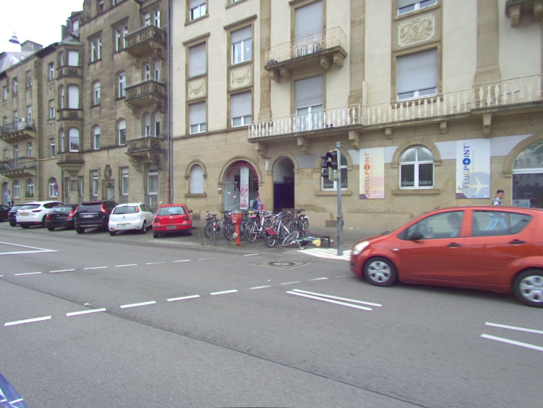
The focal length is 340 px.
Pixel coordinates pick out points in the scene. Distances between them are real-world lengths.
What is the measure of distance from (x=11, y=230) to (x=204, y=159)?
13762 mm

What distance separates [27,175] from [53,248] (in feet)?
84.3

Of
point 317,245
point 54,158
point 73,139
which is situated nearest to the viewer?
point 317,245

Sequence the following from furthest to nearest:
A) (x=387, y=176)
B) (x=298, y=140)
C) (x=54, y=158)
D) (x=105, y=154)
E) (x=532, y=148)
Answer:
(x=54, y=158) > (x=105, y=154) > (x=298, y=140) > (x=387, y=176) > (x=532, y=148)

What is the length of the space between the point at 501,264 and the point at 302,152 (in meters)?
12.4

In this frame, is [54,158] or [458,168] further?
[54,158]

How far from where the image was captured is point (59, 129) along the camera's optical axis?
28675 millimetres

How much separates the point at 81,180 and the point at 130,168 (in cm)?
748

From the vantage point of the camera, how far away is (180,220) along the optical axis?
47.6ft

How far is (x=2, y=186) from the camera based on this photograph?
3812 centimetres

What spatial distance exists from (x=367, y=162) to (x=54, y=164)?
29.5 meters

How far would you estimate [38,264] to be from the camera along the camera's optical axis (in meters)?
8.74

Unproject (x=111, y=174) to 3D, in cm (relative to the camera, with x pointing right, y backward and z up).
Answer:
(-1326, -2755, 237)

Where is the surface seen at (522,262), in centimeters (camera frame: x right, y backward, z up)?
(389, -544, -88)

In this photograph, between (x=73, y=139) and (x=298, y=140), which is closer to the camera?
(x=298, y=140)

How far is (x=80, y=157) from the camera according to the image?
2844 centimetres

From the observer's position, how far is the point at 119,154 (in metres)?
25.7

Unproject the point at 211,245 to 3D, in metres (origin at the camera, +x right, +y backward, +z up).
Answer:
(-2.23, -12.41, -1.48)

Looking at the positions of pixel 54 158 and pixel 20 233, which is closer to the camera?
pixel 20 233

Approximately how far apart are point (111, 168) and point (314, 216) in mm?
17810

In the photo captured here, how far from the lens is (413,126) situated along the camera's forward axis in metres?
14.4

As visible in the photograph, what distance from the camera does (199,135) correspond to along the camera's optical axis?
20997 mm

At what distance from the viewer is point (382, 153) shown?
15.1 m
